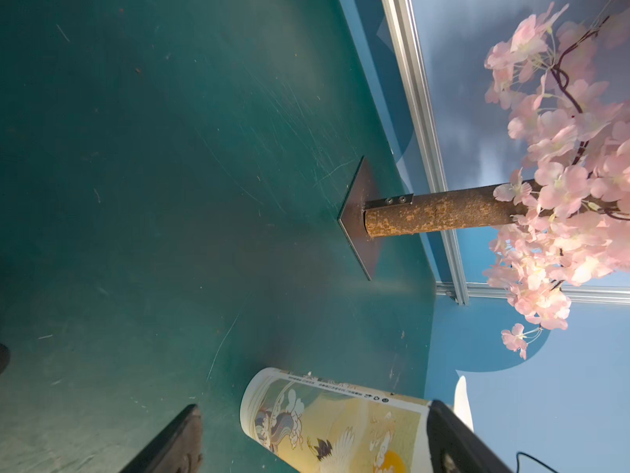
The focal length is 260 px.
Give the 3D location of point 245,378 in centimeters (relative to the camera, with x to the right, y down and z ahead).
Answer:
(-6.3, 12.0, 23.5)

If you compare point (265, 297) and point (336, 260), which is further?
point (336, 260)

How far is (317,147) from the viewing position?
32.9 cm

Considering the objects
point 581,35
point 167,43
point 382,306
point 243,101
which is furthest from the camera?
point 382,306

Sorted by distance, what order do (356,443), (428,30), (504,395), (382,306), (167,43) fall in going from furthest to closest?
(504,395) > (382,306) > (428,30) > (167,43) > (356,443)

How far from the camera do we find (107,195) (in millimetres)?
159

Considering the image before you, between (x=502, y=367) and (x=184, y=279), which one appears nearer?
(x=184, y=279)

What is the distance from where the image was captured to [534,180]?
0.294 meters

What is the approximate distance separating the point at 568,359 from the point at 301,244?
2.583 ft

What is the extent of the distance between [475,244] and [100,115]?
30.00 inches

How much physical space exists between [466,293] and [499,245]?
0.388 m

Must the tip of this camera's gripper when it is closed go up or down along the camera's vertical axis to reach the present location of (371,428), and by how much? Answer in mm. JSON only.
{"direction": "down", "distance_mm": 60}

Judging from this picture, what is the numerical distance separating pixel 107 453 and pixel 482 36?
22.03 inches

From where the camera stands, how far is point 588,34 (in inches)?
11.51

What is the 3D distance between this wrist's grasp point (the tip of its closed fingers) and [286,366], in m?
0.202

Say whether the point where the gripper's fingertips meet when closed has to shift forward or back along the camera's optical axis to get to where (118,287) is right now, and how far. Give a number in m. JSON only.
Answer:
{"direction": "forward", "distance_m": 0.068}

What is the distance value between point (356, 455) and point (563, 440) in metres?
0.737

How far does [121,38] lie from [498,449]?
0.915 metres

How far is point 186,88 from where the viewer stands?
0.652ft

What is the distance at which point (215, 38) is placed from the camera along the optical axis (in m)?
0.220

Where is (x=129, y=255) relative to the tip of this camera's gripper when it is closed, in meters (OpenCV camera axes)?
(-0.117, -0.042, 0.073)

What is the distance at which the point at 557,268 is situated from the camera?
1.116 ft

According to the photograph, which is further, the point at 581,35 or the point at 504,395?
the point at 504,395

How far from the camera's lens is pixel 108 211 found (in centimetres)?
15.9

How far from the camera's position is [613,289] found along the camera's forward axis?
0.683 m

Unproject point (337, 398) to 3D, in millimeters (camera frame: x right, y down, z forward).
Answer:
(17, 111, 190)

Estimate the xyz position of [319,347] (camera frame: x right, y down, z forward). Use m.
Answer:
(0.005, 0.129, 0.325)
